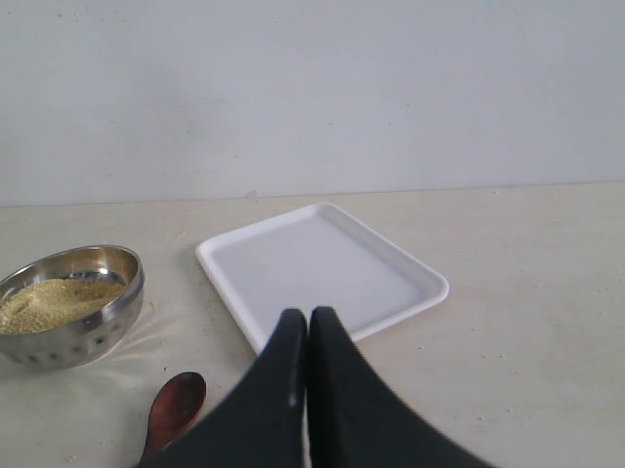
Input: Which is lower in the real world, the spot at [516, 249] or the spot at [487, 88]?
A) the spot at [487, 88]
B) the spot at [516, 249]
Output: B
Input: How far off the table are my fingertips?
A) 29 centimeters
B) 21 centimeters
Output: B
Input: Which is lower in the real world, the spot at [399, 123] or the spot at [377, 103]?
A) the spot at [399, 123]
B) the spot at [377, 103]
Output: A
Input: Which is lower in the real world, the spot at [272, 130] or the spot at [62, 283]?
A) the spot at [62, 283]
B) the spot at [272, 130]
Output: A
